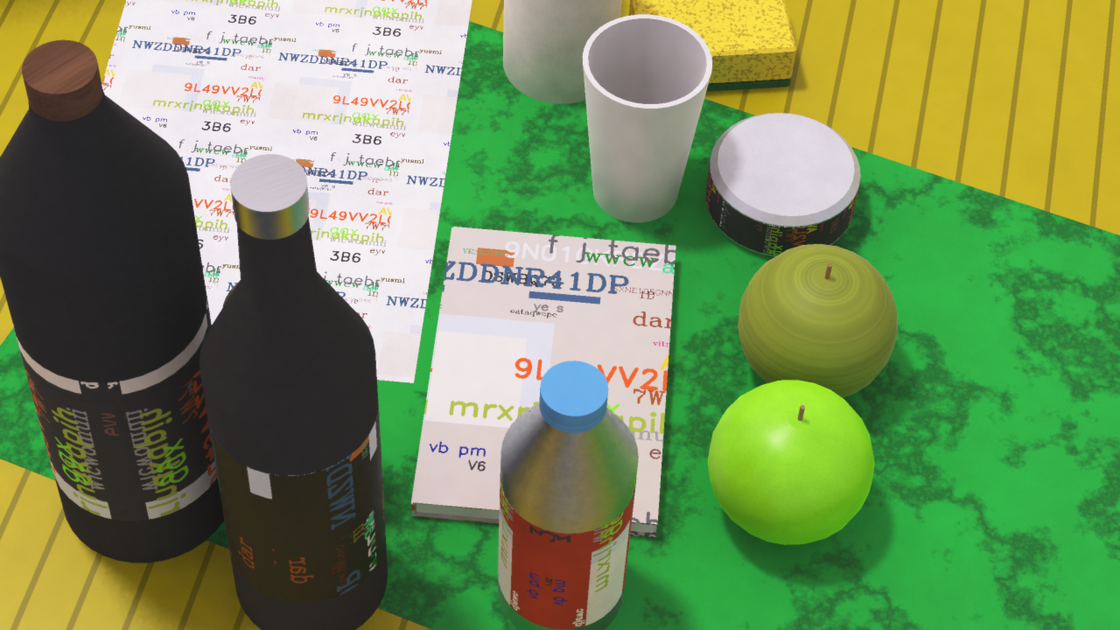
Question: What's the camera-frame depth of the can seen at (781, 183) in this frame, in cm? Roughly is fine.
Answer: 122 centimeters

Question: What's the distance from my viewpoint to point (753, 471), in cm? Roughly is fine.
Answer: 107 centimeters

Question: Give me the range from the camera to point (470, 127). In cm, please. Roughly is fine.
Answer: 128 centimeters

